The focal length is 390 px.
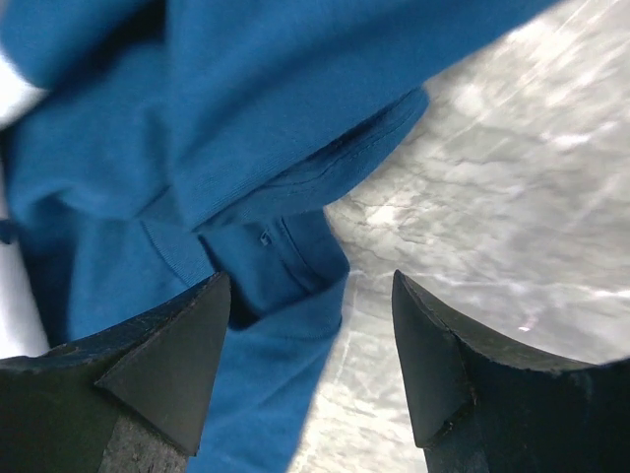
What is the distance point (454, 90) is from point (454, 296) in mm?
91

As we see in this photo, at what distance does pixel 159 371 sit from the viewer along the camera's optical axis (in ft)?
0.284

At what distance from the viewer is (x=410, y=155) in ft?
0.521

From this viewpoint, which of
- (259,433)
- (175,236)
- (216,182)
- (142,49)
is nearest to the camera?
(216,182)

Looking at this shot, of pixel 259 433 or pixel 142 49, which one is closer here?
pixel 142 49

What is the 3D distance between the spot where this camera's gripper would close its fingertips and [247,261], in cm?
4.0

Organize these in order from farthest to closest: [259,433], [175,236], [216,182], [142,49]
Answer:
[259,433]
[175,236]
[142,49]
[216,182]

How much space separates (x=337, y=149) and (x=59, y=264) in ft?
0.482

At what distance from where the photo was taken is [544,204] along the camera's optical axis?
0.160 m

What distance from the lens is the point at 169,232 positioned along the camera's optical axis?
0.573 feet

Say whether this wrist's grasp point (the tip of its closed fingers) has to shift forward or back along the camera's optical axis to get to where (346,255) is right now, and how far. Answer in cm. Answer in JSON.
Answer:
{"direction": "forward", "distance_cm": 2.1}

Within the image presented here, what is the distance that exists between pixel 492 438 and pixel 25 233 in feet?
0.629

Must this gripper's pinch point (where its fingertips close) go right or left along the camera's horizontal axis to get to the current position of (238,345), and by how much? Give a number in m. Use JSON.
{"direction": "left", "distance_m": 0.035}

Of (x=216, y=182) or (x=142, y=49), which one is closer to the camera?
(x=216, y=182)

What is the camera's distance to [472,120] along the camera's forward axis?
152 mm

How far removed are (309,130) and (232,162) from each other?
0.082ft

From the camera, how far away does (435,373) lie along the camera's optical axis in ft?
0.291

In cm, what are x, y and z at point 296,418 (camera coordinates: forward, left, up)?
(21.2, 1.4, -10.1)

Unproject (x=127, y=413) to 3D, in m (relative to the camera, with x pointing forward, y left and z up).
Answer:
(0.073, 0.037, -0.034)

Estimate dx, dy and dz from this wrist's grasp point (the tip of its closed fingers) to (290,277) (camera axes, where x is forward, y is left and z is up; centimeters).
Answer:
(2.7, 0.9, -0.1)

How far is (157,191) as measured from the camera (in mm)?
146

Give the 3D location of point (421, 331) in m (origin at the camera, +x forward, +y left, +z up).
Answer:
(0.101, -0.026, -0.025)

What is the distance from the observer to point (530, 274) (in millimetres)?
172

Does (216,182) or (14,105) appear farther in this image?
(14,105)

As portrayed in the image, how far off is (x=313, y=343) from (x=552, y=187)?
12.4cm

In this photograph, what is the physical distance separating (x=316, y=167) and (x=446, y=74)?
0.065 metres

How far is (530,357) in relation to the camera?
0.069m
